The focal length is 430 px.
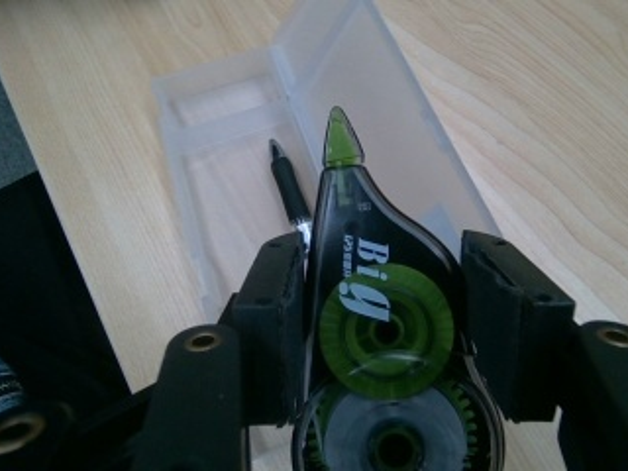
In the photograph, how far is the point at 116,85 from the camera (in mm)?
278

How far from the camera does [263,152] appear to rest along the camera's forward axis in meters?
0.25

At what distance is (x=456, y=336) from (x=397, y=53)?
0.752ft

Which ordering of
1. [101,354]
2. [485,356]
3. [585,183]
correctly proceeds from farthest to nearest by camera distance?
1. [101,354]
2. [585,183]
3. [485,356]

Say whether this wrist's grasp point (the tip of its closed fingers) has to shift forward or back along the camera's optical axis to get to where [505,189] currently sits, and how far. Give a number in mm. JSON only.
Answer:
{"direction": "forward", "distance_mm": 116}

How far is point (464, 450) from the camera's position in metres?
0.08

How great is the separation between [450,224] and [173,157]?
0.526 feet

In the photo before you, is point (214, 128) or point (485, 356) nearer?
point (485, 356)

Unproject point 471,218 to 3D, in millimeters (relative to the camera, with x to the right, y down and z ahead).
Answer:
(85, -9, 223)

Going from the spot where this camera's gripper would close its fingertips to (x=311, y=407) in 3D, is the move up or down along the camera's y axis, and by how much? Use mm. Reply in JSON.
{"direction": "down", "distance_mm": 29}

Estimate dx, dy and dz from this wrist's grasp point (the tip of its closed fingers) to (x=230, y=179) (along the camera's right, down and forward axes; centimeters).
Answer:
(-6.4, -3.8, 13.3)

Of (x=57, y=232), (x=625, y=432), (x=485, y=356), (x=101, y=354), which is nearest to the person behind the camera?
(x=625, y=432)

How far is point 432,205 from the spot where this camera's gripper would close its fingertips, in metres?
0.13

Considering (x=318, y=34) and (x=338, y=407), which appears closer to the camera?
(x=338, y=407)

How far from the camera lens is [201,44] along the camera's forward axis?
28.6cm

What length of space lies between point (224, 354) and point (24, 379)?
29.3 centimetres

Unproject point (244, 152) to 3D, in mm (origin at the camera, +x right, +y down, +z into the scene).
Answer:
(-40, -48, 250)

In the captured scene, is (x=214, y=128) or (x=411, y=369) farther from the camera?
(x=214, y=128)

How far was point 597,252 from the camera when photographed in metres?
0.21

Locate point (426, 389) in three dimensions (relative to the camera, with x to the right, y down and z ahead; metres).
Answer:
(0.023, 0.031, 0.085)

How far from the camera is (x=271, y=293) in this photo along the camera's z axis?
0.250ft

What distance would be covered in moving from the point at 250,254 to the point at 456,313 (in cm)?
15.1

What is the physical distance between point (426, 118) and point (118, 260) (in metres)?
0.19

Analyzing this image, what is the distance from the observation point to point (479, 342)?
85 mm

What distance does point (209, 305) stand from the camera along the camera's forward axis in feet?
0.71

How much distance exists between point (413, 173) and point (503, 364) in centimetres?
17.2

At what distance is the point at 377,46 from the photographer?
27.3cm
